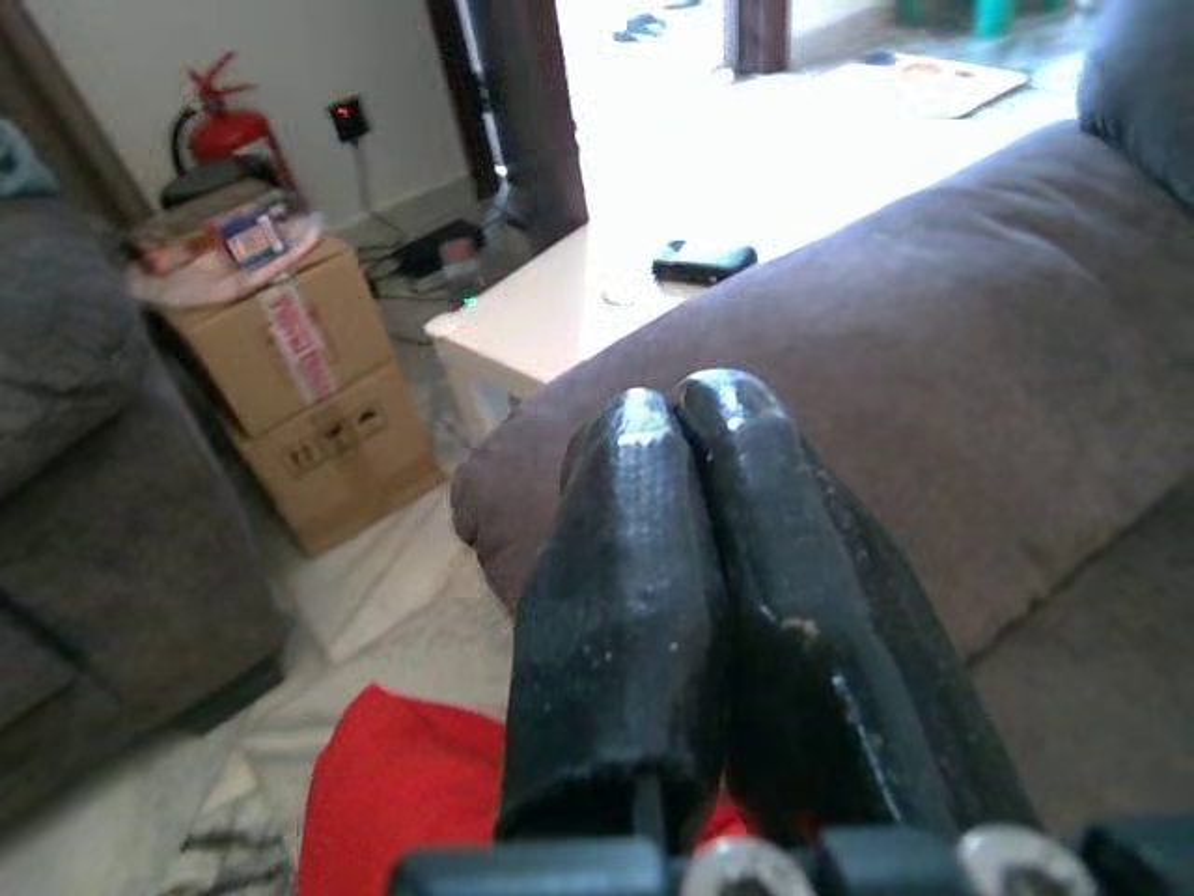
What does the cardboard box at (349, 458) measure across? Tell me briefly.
Around 23.1 centimeters, I'd say.
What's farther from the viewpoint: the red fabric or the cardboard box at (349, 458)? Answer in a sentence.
The cardboard box lies farther out.
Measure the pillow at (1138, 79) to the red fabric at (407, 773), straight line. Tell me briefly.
68.6 centimeters or so.
